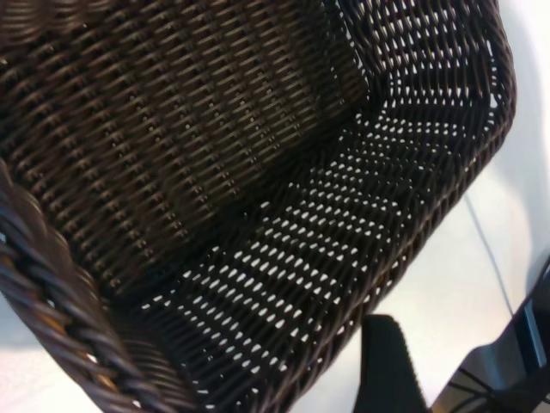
Input: Find the basket and give the pixel. Return JSON.
Output: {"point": [284, 259]}
Input: Give the depth of the point at [317, 362] relative to the camera. (in cm) Return JSON.
Output: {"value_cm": 14.1}
Input: How much distance separates the camera from the point at [441, 211] in cm? Return JSON.
Output: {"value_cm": 17.3}
